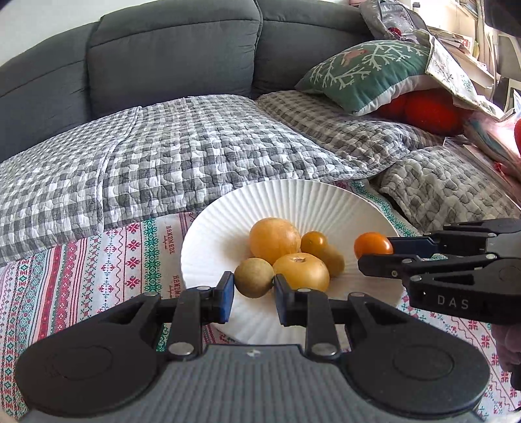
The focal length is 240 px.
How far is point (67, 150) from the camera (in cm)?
39.3
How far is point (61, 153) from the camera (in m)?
0.380
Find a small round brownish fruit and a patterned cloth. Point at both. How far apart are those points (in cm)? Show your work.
Small round brownish fruit: pixel (254, 281), depth ~ 14.4 cm
Patterned cloth: pixel (81, 260), depth ~ 25.2 cm
Difference in the image plane ~ 22.1 cm
Depth difference = 25.2 - 14.4 = 10.8 cm
Straight-line distance = sqrt(difference in the image plane**2 + depth difference**2) = sqrt(22.1**2 + 10.8**2) = 24.6 cm
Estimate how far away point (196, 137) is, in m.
0.369
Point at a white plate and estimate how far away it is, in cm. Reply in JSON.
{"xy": [293, 198], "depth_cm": 28.9}
